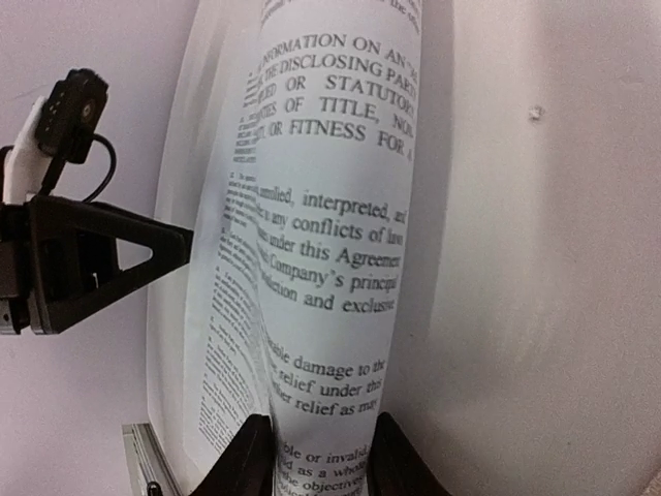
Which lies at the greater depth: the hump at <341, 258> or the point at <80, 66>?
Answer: The point at <80, 66> is further away.
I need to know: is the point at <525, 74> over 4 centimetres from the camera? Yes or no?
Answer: Yes.
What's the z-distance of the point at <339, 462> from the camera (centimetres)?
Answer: I'd estimate 7.7 centimetres.
